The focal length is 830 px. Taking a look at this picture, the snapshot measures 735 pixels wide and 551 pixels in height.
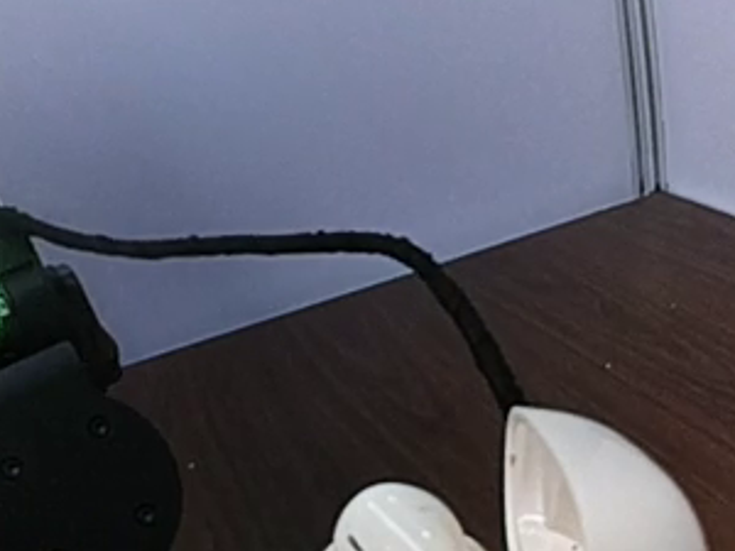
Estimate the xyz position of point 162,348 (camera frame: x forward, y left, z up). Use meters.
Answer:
(0.801, 0.201, -0.072)

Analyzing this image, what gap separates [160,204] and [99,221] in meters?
0.061

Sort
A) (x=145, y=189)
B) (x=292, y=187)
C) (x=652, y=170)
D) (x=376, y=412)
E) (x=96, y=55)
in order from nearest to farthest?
1. (x=376, y=412)
2. (x=96, y=55)
3. (x=145, y=189)
4. (x=292, y=187)
5. (x=652, y=170)

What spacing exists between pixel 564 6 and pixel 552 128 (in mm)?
140

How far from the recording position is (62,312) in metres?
0.286

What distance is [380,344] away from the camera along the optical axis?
70.5cm

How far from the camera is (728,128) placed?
836 mm

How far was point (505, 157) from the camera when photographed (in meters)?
0.906

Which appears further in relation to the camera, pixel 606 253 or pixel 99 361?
pixel 606 253

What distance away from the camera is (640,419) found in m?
0.535

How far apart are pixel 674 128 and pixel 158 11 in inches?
23.27

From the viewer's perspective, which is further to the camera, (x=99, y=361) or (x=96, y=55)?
(x=96, y=55)

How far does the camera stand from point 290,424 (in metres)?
0.612

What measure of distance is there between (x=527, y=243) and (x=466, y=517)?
1.432ft

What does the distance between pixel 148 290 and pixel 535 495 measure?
0.721 m

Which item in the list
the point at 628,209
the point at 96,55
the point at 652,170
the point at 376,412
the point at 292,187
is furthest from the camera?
the point at 652,170

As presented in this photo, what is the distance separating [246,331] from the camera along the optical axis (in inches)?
30.40

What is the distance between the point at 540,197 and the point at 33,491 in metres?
0.806

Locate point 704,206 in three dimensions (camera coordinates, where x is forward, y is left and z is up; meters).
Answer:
(0.874, -0.375, 0.077)

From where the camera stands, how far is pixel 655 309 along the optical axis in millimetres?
671

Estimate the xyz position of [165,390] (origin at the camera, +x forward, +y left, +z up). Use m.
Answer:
(0.693, 0.173, -0.098)

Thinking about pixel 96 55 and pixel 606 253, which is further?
pixel 606 253

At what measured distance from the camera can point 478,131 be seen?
88.3cm
